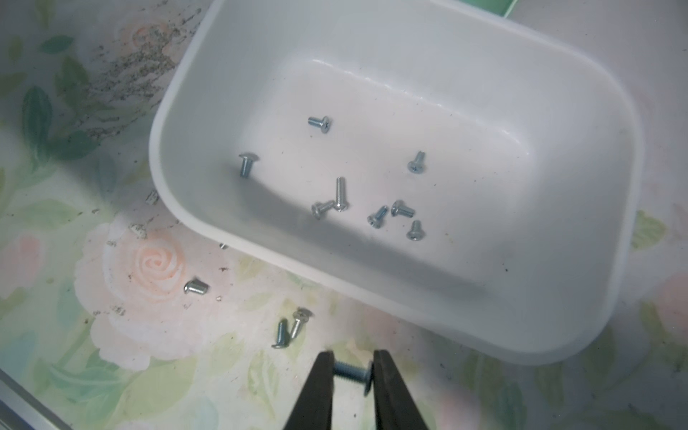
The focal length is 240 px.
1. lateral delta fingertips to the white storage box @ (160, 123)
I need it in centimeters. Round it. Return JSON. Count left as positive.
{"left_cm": 9}
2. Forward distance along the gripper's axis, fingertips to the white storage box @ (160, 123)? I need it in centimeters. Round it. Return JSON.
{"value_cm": 6}
